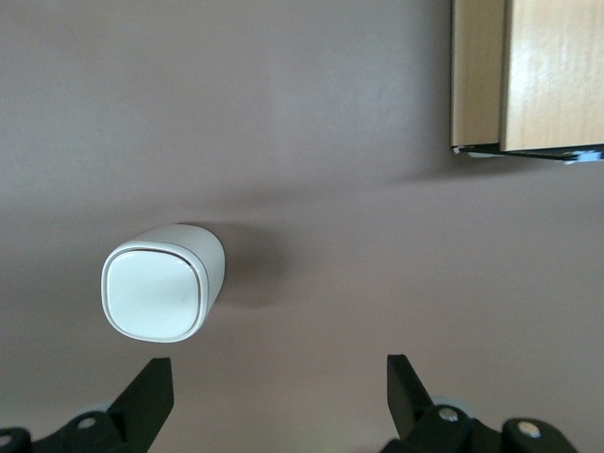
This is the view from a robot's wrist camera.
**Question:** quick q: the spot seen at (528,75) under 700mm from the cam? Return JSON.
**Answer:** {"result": true}

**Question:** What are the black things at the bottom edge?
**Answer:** They are the gripper's fingers.

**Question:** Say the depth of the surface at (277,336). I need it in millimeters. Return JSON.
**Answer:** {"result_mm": 605}

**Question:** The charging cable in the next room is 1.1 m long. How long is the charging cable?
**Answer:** The charging cable is 1.1 m long.

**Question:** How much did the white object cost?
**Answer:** I can't tell its price from the photo.

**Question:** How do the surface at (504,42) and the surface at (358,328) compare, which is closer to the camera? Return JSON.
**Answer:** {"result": "surface at (504,42)"}

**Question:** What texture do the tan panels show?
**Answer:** Faint wood grain

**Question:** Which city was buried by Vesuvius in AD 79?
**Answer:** Pompeii

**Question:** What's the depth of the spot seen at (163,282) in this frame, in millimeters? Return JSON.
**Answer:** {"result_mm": 437}

